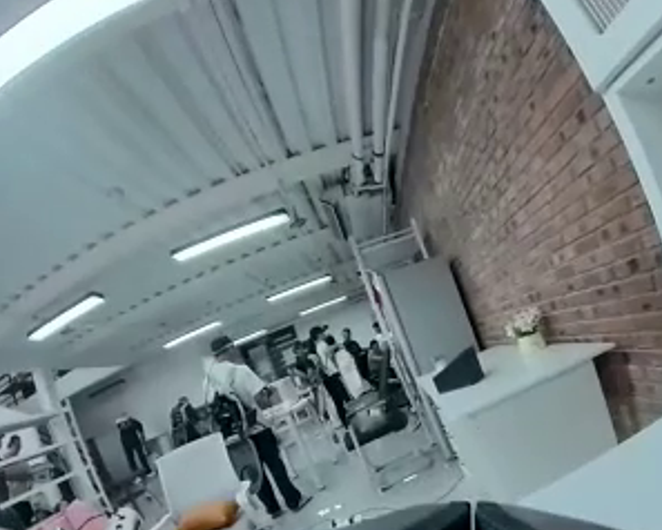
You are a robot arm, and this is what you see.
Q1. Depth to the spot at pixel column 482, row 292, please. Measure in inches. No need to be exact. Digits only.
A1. 78

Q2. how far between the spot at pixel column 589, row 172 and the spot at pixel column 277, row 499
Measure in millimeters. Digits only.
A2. 2998

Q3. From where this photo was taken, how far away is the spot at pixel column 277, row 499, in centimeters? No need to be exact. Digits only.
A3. 245

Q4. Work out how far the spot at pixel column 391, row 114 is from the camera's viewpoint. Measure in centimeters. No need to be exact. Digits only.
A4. 225

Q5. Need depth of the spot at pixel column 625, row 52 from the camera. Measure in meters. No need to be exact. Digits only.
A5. 0.31

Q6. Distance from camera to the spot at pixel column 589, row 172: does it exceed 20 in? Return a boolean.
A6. True

